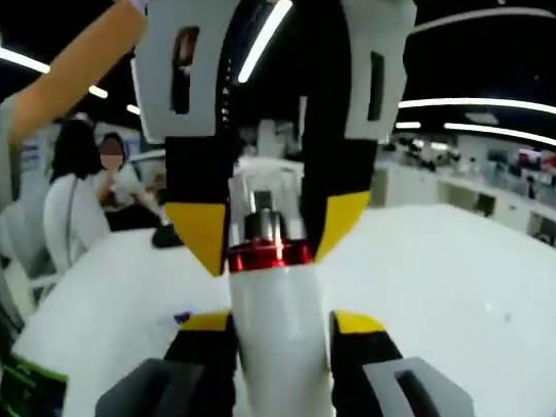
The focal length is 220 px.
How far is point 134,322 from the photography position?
0.172 meters

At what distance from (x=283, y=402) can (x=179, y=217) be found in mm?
82

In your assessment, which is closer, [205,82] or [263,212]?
[205,82]

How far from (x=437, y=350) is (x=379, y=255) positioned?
21.0cm

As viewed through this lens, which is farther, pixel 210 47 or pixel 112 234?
pixel 112 234

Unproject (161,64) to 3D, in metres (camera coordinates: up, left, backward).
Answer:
(0.040, 0.032, -0.044)

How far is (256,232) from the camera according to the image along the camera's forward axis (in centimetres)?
9.1

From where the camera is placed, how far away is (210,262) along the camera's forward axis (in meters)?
0.085

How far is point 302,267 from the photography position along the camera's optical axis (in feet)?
0.294

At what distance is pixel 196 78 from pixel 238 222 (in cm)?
6.2

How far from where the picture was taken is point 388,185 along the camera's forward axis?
2.767 metres

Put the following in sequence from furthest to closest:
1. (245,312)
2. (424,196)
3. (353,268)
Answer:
(424,196) → (353,268) → (245,312)

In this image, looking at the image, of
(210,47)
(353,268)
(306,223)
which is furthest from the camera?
(353,268)

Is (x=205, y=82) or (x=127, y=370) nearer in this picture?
(x=205, y=82)

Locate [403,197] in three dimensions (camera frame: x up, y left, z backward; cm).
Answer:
(15.6, -162.8, -250.0)

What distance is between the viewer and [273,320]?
0.074 meters

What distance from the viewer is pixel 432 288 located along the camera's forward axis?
223 millimetres

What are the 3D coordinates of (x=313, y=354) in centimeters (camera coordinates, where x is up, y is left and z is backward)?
(-5.8, -1.4, -7.1)

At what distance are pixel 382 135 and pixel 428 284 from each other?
0.266 meters

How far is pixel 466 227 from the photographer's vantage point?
17.25 inches

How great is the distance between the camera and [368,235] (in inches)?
16.26

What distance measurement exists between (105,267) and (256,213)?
34.4 cm

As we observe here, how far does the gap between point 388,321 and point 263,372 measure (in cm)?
17.5
